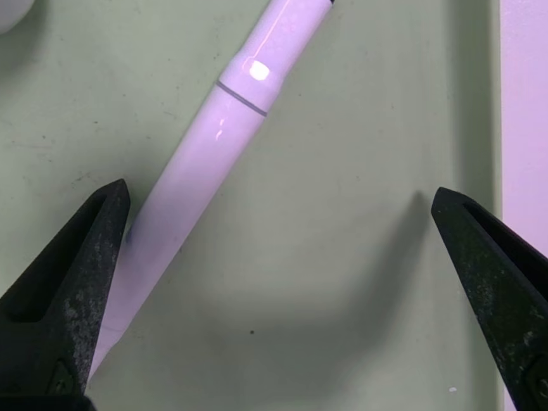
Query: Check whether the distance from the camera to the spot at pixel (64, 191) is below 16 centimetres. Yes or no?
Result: Yes.
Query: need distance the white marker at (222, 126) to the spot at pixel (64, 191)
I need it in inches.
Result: ~2.2 inches
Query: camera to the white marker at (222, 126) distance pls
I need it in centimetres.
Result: About 10.7 centimetres from the camera.
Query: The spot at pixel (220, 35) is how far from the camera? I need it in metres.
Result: About 0.114 metres.
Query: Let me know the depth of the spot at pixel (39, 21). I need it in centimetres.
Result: Estimated at 10.7 centimetres.
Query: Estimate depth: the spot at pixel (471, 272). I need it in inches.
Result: It's roughly 4.1 inches from the lens.
